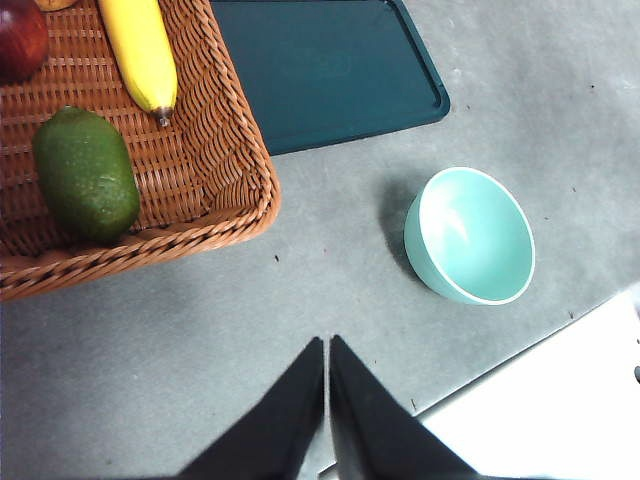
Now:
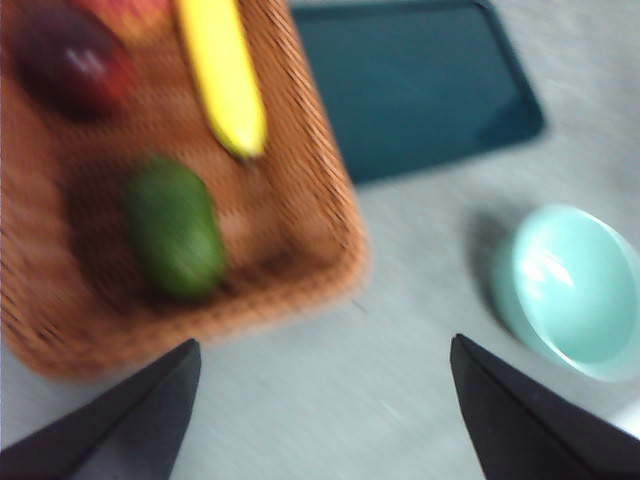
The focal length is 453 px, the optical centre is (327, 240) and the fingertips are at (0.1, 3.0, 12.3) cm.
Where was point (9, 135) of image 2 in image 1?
out of view
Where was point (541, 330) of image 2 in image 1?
[445, 272]
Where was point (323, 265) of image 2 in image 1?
[235, 209]
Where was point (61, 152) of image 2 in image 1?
out of view
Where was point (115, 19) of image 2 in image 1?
out of view
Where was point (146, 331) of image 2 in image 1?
[57, 267]
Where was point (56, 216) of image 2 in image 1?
out of view
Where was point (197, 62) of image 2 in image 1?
[113, 24]
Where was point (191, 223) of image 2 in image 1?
[104, 166]
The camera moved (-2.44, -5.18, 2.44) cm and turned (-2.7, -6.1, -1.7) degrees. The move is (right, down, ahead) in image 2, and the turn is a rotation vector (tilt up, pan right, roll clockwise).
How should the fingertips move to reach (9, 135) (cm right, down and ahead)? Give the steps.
In image 1: out of view, so can't triangulate
Depth by eye ≈ 24.5 cm
Right of the camera = (x - centre x) * depth / focal length = (9 - 327) * 24.5 / 453 = -17.2 cm
Down from the camera = (y - centre y) * depth / focal length = (135 - 240) * 24.5 / 453 = -5.7 cm
From the fingertips = (right, down, depth) - fingertips = (-17.2, -5.7, 24.5) - (0.1, 3.0, 12.3) = (-17.3, -8.7, 12.2) cm
Is that point where the fingertips would close? no
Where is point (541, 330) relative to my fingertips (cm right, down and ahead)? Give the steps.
In image 1: (445, 272)
Lens distortion: small
With the camera's turn undone = (445, 272) rotated by (2.7, 6.1, 1.7) degrees = (497, 256)
Disparity in y = 256 - 330 = -74 px
Pixels from centre = 256 - 240 = 16 px
Depth = (focal length * move down - pixels from centre * move ahead) / disparity = (453 * (-5.18) - 16 * 2.44) / (-74) = (-2346.54 - 39.04) / (-74) = -2385.58 / (-74) = 32.2 cm
Right of the camera ≈ 15.1 cm
Down from the camera ≈ 6.4 cm
From the fingertips = (right, down, depth) - fingertips = (15.1, 6.4, 32.2) - (0.1, 3.0, 12.3) = (15.0, 3.4, 19.9) cm
Is that point where the fingertips would close? no
